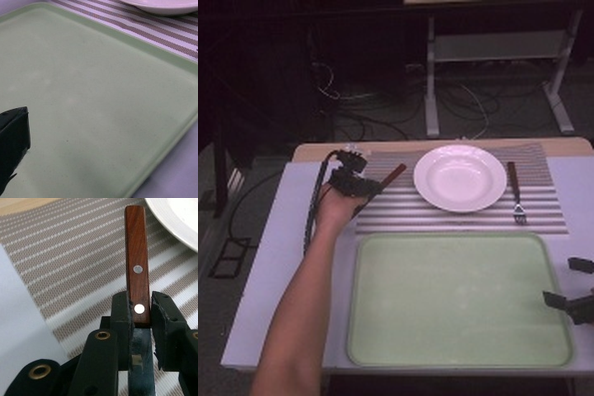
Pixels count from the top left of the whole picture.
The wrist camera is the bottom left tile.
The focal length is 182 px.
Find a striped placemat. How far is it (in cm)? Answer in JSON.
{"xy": [72, 257], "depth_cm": 17.8}
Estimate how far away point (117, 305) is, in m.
0.088
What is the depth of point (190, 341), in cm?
6.7
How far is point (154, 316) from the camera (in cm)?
8.9
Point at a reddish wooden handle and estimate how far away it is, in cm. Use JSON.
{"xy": [137, 248], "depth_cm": 10.7}
